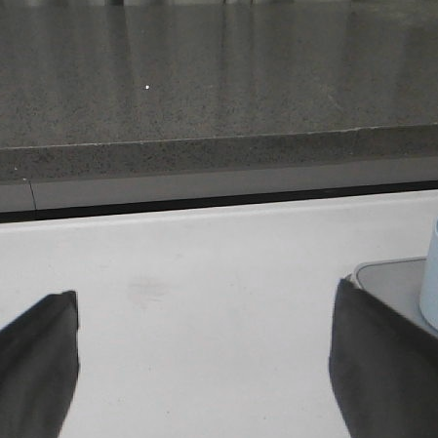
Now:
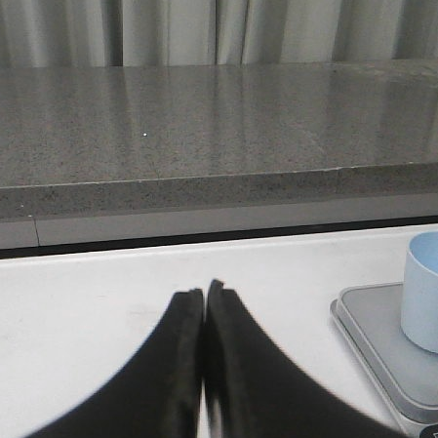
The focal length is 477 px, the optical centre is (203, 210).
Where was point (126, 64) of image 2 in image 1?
[127, 3]
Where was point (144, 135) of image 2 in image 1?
[147, 88]
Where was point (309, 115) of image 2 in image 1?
[326, 66]
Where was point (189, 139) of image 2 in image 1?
[195, 93]
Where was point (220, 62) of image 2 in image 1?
[230, 1]
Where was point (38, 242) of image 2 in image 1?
[35, 206]
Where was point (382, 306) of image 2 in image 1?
[400, 285]
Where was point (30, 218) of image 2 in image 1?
[25, 181]
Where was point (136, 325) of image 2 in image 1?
[138, 298]
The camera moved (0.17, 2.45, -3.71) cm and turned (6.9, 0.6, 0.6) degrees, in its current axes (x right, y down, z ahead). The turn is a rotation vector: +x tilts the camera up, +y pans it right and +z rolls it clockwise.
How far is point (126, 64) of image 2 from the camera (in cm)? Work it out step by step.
In image 1: (127, 3)
Lens distortion: small
Corrected for the turn = (127, 3) rotated by (-6.9, -0.6, -0.6) degrees = (123, 69)
Disparity in y = 69 - 64 = 5 px, too small to triangulate
Estimated depth ≈ 109.6 cm
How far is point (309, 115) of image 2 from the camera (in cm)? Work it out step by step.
In image 1: (326, 66)
Lens distortion: small
Corrected for the turn = (326, 66) rotated by (-6.9, -0.6, -0.6) degrees = (316, 126)
Disparity in y = 126 - 115 = 11 px
Pixels from centre = 126 - 210 = -84 px
Depth = (focal length · move down - pixels from centre · move ahead) / disparity = (477 · 2.45 - (-84) · (-3.71)) / 11 = (1168.65 - 311.64) / 11 = 857.01 / 11 = 77.9 cm
